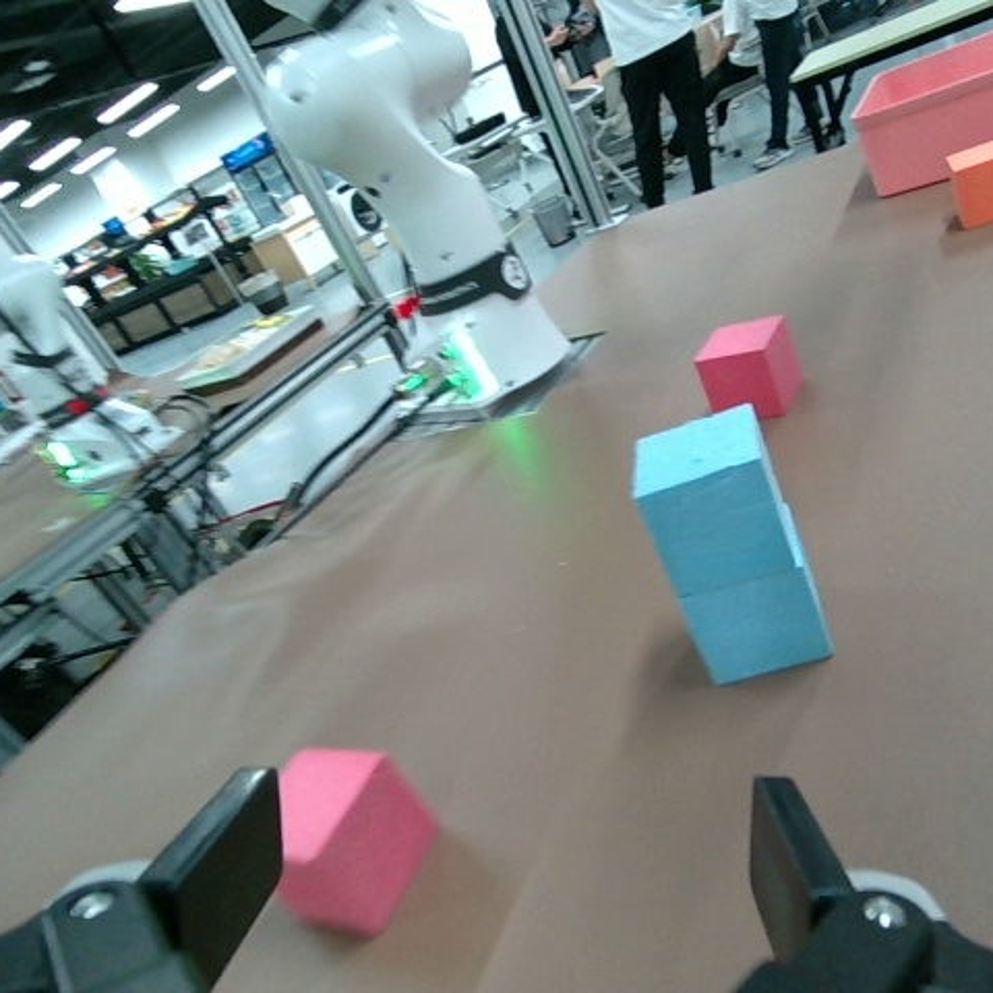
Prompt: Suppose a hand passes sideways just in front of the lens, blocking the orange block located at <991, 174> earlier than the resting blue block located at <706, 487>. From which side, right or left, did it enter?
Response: right

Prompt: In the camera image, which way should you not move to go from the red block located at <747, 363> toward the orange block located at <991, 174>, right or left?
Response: left

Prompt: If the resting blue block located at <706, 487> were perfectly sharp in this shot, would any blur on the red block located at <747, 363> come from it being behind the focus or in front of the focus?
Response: behind the focus

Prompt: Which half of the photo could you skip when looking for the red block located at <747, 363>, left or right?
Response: left

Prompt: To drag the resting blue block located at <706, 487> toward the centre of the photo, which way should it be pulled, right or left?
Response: left

